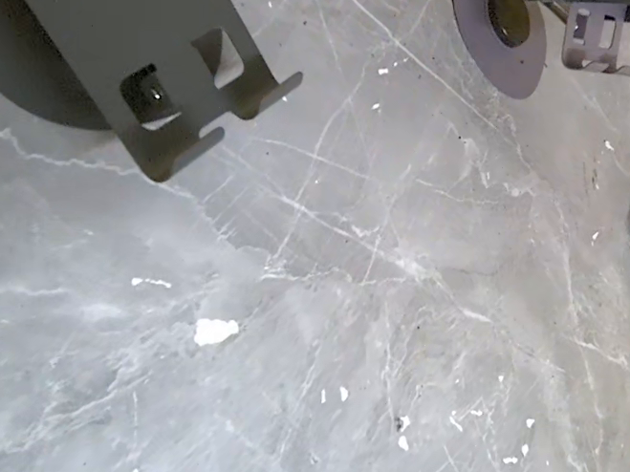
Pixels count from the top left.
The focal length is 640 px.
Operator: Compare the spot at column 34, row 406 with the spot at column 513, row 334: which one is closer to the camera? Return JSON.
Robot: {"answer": "spot at column 34, row 406"}
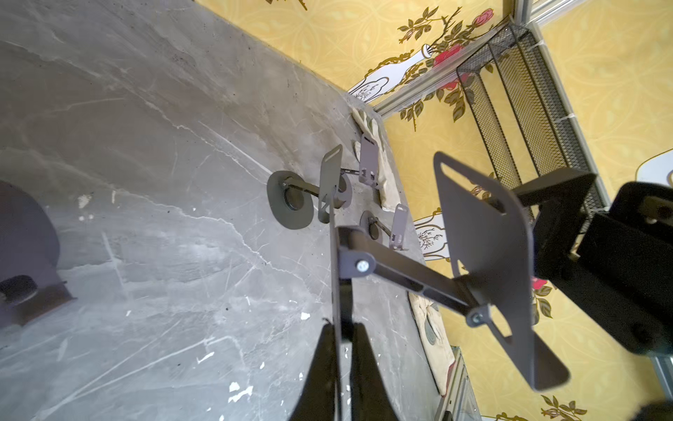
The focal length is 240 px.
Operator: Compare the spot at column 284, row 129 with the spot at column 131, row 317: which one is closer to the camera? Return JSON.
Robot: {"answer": "spot at column 131, row 317"}
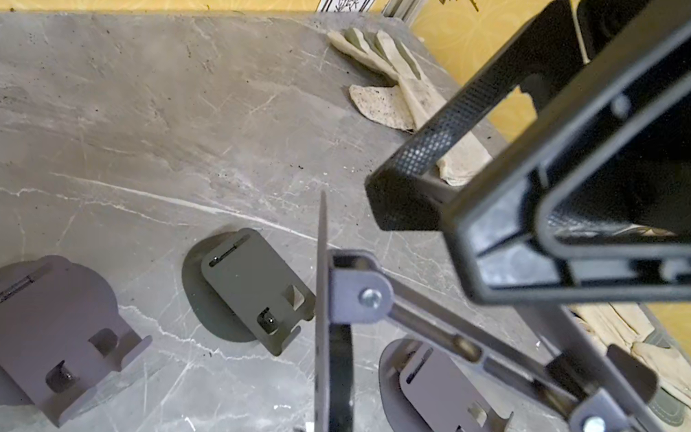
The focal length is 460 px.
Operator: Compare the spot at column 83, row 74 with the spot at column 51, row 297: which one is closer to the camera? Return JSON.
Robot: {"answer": "spot at column 51, row 297"}
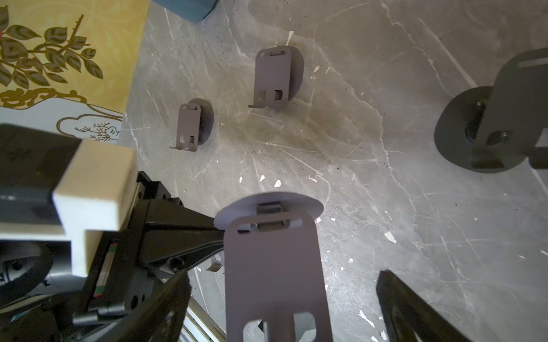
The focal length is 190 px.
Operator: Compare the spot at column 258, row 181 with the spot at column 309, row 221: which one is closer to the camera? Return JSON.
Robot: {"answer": "spot at column 309, row 221"}
